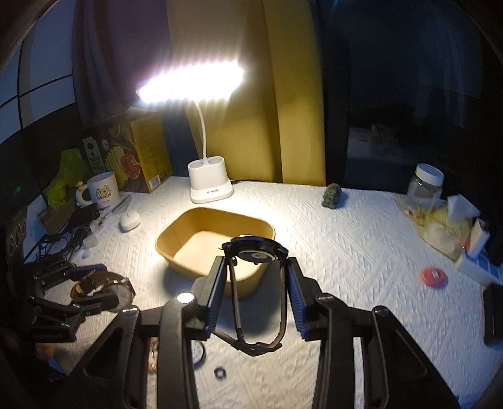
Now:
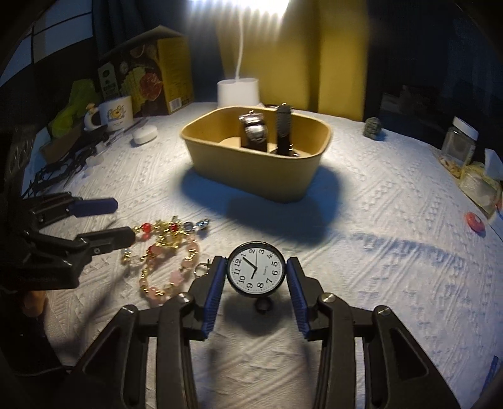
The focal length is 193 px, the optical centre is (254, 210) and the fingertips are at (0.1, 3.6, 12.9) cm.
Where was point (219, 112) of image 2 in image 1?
[186, 214]
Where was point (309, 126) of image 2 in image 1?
[257, 227]
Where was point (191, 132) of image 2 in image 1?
[164, 240]
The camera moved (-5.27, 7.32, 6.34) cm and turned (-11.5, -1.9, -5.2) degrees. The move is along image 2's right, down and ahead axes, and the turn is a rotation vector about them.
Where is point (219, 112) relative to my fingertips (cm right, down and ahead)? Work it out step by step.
Match in image 1: (186, 214)
Lens distortion: too large to triangulate
Depth by eye ≈ 25.1 cm
Right of the camera ≈ -5.1 cm
Down from the camera ≈ -14.2 cm
From the fingertips = (right, down, depth) − fingertips = (-5.1, -14.2, 25.1) − (0.1, 3.6, 12.9) = (-5.2, -17.8, 12.2) cm
Between the fingers? no
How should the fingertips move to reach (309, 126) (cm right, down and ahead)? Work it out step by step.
Match in image 1: (257, 227)
Lens distortion: too large to triangulate
Depth by eye ≈ 22.2 cm
Right of the camera ≈ 7.0 cm
Down from the camera ≈ -10.8 cm
From the fingertips = (right, down, depth) − fingertips = (7.0, -10.8, 22.2) − (0.1, 3.6, 12.9) = (6.9, -14.4, 9.3) cm
Between the fingers? no
